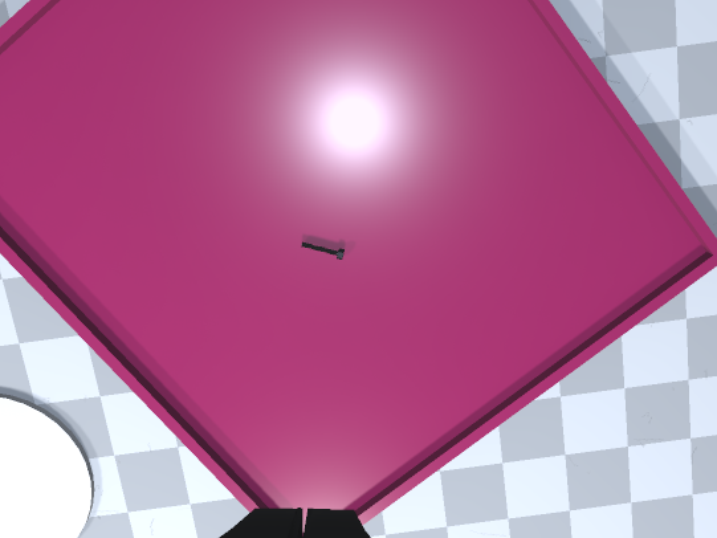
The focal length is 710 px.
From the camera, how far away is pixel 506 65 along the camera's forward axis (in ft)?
1.051

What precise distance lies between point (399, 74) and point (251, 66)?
0.221 ft

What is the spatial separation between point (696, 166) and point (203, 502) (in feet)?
0.989

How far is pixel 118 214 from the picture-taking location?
339mm

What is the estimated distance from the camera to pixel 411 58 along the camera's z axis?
32.0cm

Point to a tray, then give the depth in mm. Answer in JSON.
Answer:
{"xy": [324, 133], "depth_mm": 329}

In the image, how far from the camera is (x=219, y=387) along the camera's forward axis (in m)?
0.360

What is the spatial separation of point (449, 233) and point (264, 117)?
0.337ft

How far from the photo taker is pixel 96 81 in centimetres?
32.4

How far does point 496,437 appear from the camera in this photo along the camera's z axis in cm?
36.8

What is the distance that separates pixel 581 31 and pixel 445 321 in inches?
5.90

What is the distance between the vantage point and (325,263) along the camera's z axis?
34.3cm

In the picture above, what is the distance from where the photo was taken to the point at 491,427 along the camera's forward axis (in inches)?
13.99

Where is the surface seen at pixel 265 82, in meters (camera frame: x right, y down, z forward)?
(-0.042, -0.085, 0.324)

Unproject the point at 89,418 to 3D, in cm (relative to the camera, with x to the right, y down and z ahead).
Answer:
(-13.7, 7.6, 36.8)

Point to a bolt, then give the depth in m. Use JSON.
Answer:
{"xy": [325, 249], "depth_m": 0.338}
